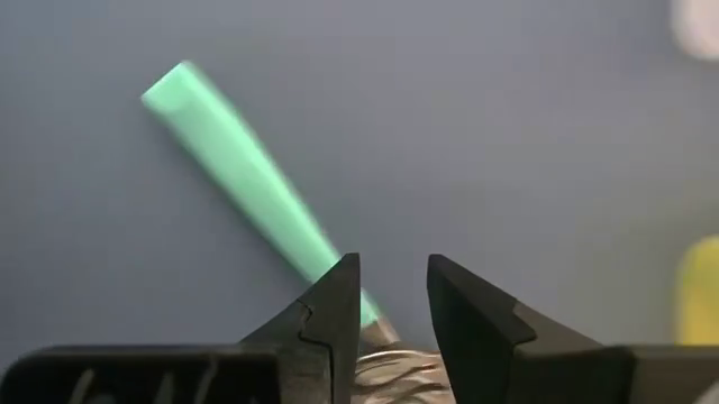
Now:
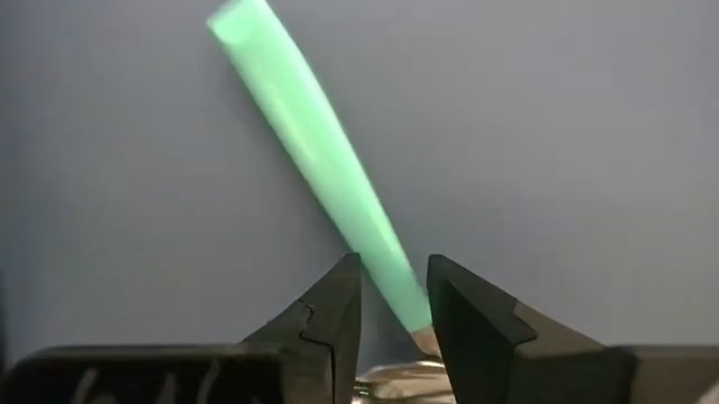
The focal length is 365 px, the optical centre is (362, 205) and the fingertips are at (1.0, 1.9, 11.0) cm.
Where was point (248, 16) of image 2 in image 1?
[179, 84]
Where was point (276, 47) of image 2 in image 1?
[209, 106]
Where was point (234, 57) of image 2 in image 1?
[169, 121]
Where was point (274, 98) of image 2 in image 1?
[209, 149]
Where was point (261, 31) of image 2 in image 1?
[193, 96]
